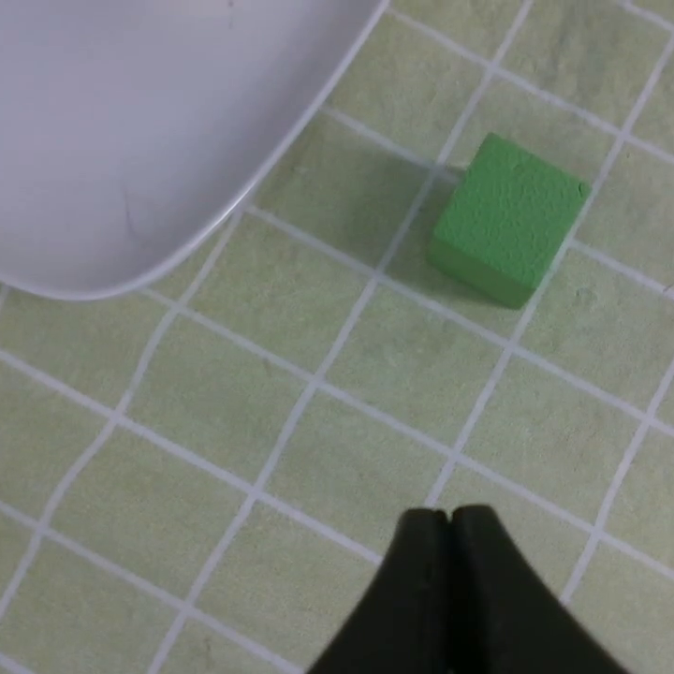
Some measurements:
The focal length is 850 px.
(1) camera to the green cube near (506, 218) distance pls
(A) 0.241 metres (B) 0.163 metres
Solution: A
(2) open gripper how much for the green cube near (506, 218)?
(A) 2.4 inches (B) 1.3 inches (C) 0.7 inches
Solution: B
